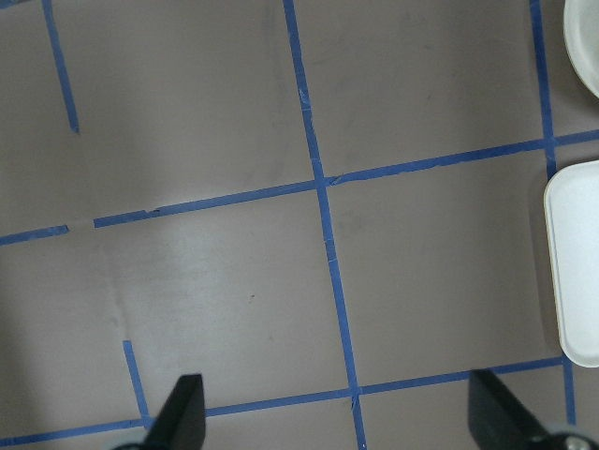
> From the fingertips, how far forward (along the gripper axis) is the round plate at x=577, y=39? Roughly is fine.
Approximately 0.28 m.
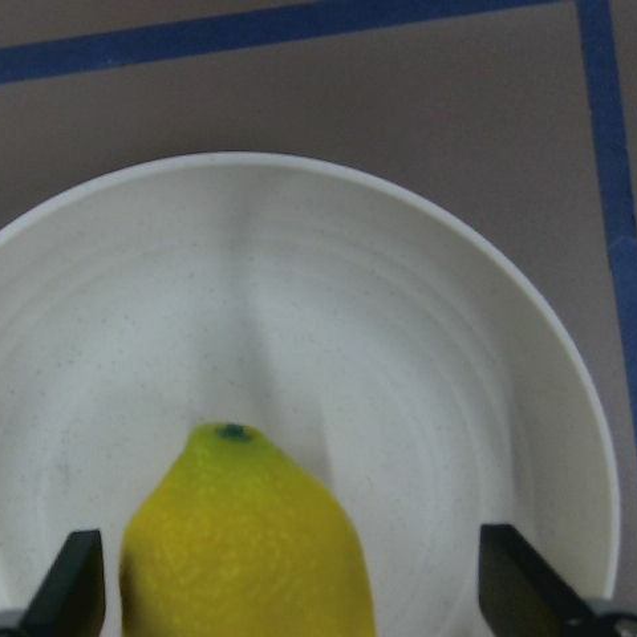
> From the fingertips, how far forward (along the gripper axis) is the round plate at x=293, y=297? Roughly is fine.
Approximately 0.02 m.
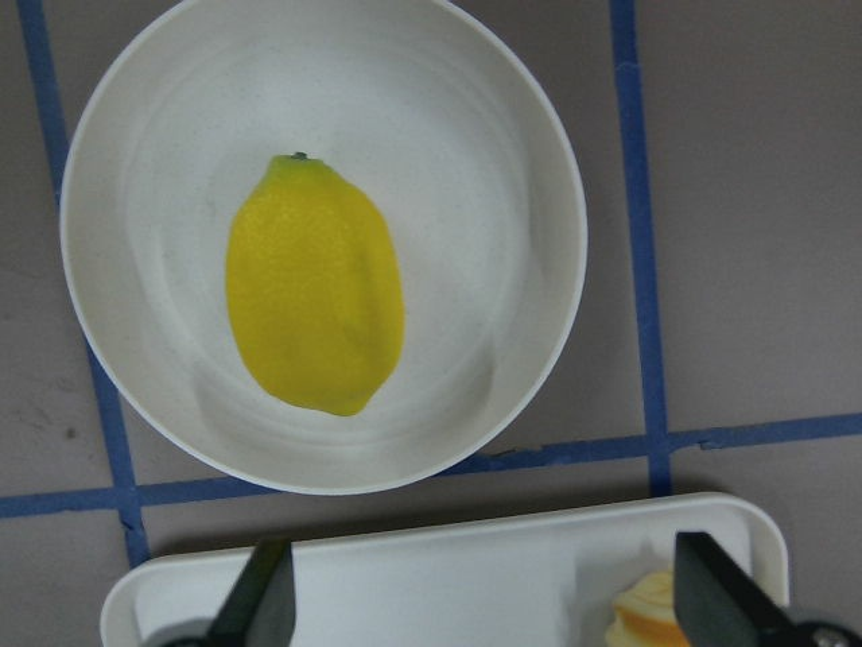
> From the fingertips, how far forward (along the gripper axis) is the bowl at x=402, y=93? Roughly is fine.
Approximately 0.10 m.
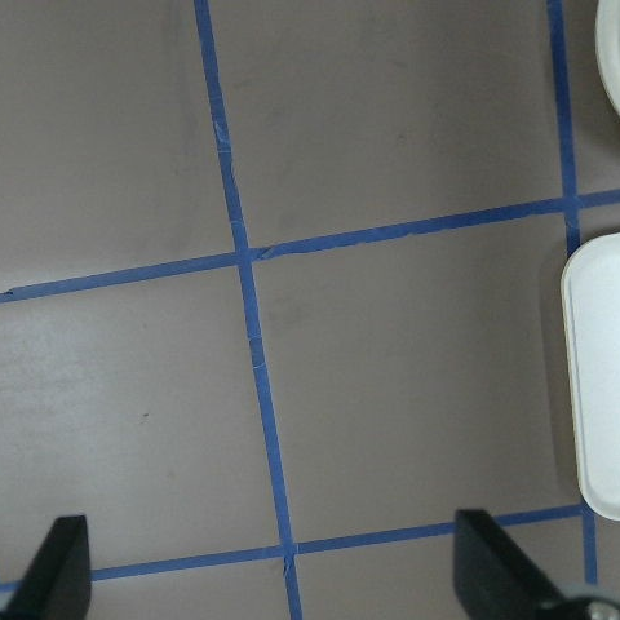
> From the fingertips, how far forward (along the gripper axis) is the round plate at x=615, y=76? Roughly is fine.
Approximately 0.26 m.
